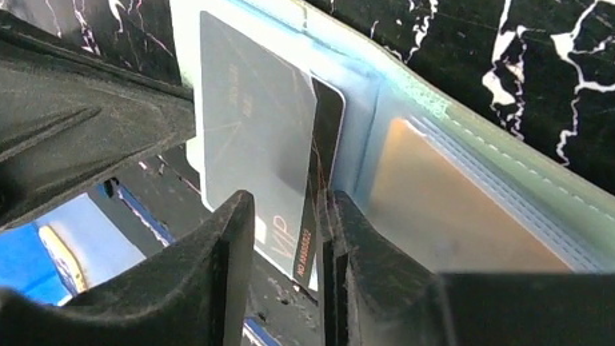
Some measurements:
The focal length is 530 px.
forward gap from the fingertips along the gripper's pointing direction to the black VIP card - 18 millimetres.
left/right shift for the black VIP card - Left by 3 millimetres.
